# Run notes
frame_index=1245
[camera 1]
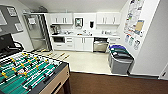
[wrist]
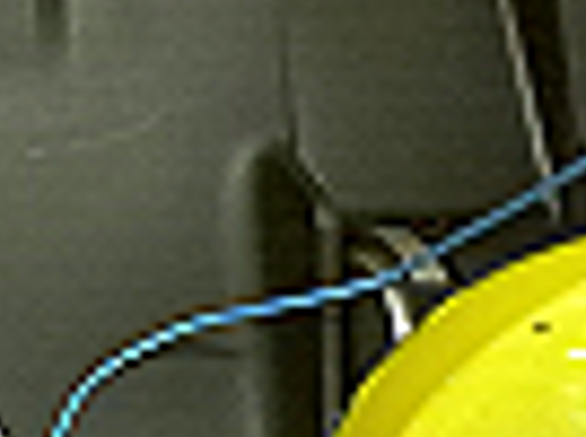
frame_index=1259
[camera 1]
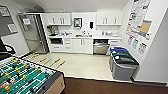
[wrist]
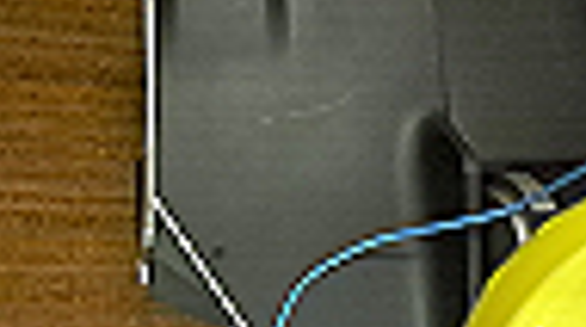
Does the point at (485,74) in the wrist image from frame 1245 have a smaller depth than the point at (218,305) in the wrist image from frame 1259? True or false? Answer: False
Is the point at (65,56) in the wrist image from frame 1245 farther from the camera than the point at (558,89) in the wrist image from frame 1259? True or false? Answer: False
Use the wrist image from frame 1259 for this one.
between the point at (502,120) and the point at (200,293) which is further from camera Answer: The point at (502,120)
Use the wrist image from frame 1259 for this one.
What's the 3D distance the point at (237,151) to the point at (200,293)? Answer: ~107 mm
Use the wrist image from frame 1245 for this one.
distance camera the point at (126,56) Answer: ~436 mm
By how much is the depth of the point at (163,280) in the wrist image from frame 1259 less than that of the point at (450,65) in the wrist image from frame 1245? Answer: 144 mm
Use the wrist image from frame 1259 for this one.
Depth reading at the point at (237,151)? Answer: ~424 mm
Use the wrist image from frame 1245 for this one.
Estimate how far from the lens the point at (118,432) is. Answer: ~396 mm
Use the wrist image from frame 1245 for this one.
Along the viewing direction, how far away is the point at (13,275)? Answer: ~391 mm
